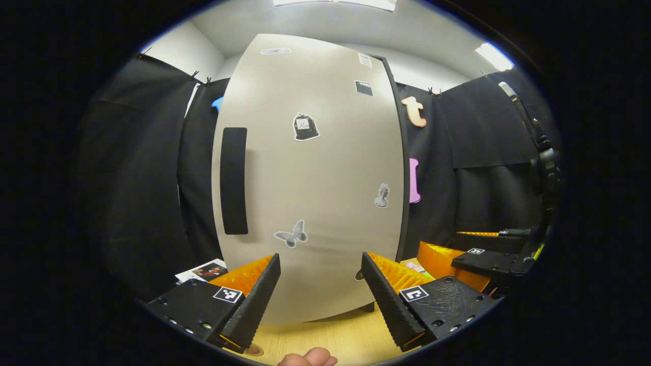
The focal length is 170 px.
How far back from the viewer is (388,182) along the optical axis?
31.9 cm

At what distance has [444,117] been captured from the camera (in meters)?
0.845

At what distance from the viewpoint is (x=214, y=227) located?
2.281 ft

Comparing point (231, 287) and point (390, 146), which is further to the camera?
point (390, 146)

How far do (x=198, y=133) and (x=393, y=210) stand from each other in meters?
1.050

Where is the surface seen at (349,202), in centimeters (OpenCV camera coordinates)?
(4.3, 3.5, 28.7)

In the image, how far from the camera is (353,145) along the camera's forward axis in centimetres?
29.1

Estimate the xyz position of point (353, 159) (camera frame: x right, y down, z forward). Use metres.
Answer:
(0.051, -0.053, 0.290)

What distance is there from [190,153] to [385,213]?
3.266ft

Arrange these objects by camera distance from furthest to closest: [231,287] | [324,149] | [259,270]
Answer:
[324,149] > [259,270] > [231,287]

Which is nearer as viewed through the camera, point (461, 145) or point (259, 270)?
point (259, 270)

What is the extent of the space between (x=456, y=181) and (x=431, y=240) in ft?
1.546

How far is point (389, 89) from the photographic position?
332 mm

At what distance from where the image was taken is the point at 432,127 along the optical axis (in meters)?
0.847

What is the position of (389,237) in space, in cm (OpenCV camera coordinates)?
(14.4, 13.3, 32.3)

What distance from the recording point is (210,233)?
2.275ft

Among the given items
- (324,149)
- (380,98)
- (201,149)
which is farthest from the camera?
(201,149)

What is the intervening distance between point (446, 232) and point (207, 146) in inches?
63.39

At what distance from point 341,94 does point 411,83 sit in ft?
3.476

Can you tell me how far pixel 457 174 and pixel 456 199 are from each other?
0.602ft

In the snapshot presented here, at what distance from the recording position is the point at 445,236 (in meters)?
0.830

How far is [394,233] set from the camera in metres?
0.328

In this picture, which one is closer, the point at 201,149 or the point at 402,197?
the point at 402,197
